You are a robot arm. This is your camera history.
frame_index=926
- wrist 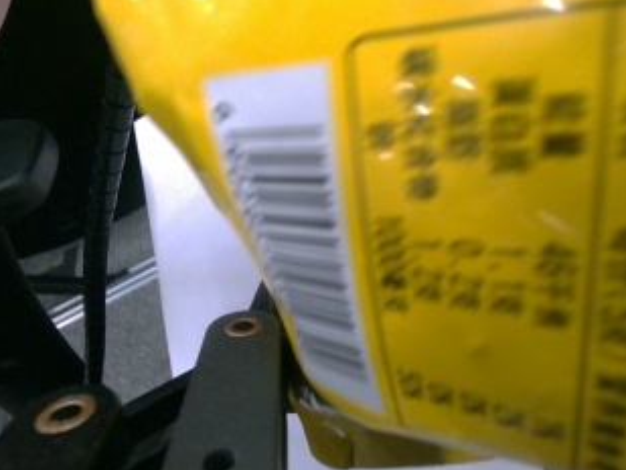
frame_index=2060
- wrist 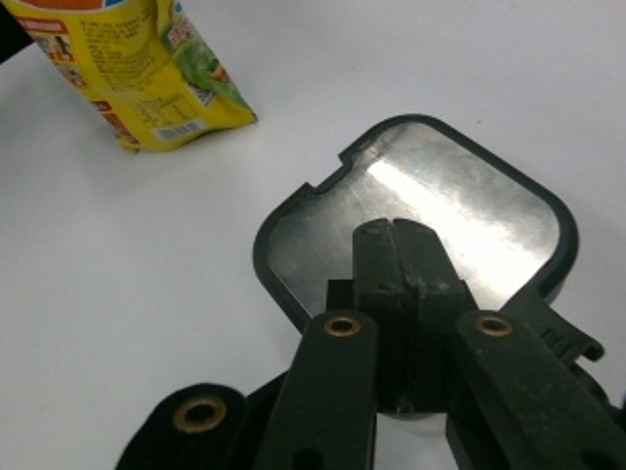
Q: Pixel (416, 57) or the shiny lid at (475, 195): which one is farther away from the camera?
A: pixel (416, 57)
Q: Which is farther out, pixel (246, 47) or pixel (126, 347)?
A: pixel (246, 47)
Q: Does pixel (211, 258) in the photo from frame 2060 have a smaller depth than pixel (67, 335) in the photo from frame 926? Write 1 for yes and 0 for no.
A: 1
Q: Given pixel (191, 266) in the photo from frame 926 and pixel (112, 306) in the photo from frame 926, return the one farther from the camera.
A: pixel (112, 306) in the photo from frame 926
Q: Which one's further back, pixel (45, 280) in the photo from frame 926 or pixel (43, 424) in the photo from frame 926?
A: pixel (45, 280) in the photo from frame 926
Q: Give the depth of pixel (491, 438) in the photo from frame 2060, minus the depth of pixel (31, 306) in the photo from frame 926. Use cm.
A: -17.3 centimeters
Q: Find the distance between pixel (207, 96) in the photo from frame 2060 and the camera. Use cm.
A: 27.1 centimeters
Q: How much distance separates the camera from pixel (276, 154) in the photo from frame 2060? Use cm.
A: 27.6 centimeters
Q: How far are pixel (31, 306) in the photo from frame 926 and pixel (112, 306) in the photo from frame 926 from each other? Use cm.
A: 111.4 centimeters
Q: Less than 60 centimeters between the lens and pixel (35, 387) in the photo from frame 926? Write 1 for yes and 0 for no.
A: 1
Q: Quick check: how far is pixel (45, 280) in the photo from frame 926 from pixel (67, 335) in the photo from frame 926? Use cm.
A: 16.1 centimeters
